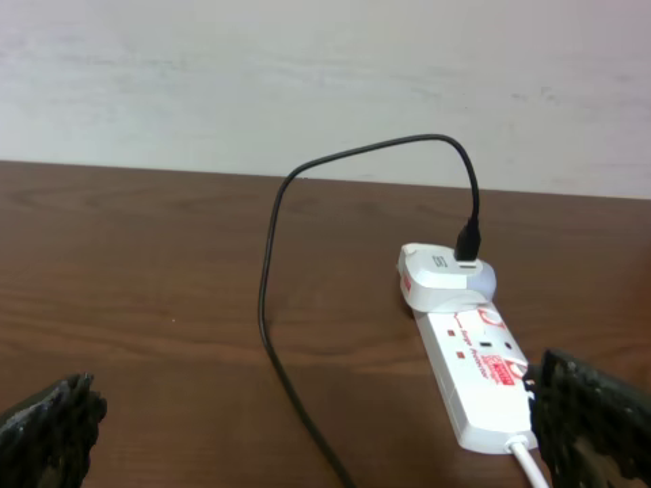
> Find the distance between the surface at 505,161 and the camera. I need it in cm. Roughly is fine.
62
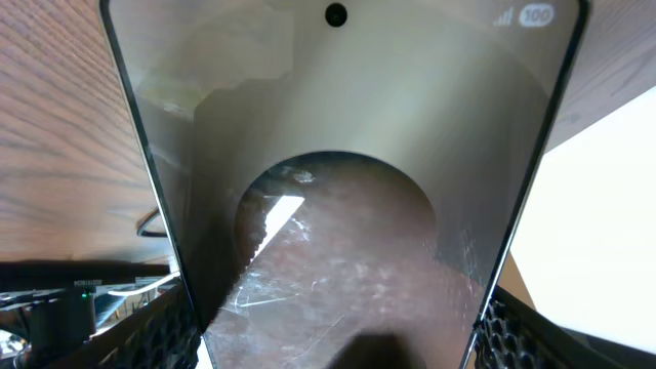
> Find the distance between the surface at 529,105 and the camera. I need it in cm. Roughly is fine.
7
